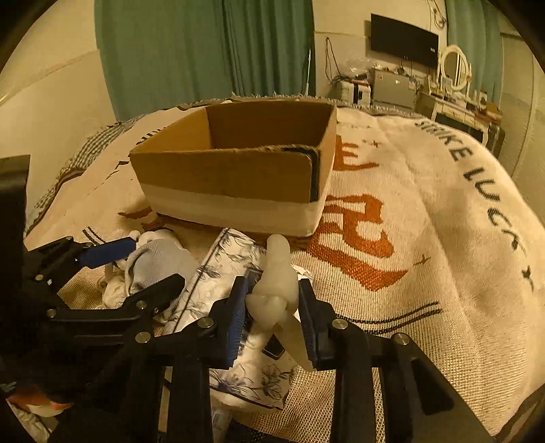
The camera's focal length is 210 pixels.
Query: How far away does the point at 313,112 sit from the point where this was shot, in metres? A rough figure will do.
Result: 0.27m
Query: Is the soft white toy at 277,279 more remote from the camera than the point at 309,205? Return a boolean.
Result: false
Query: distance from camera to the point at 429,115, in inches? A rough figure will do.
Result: 51in
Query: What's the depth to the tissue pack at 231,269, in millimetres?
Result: 137mm
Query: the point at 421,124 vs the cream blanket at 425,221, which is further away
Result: the point at 421,124
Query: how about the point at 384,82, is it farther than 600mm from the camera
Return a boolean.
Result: true
